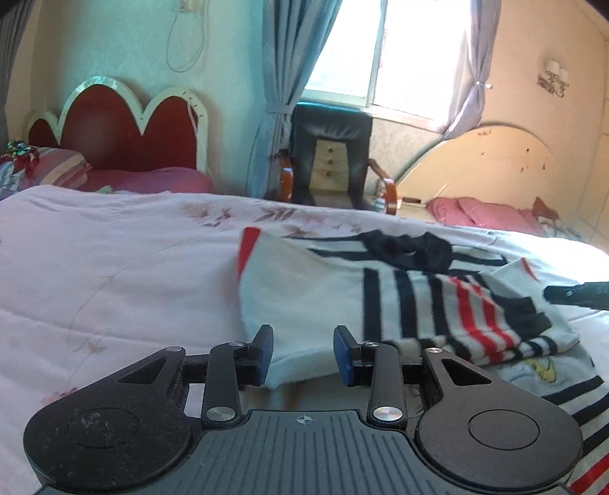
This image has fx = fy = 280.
Question: Find a pink quilt and give the pixel.
Answer: column 114, row 274

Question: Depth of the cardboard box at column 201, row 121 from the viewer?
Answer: I can't tell, because I don't see any cardboard box.

Question: the surface at column 295, row 274 vs the black armchair, which is further away
Answer: the black armchair

Question: Distance of the surface at column 533, row 272 from the lens?
Answer: about 15.0 inches

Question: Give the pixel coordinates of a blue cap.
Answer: I can't answer that: there isn't a blue cap in the photo.

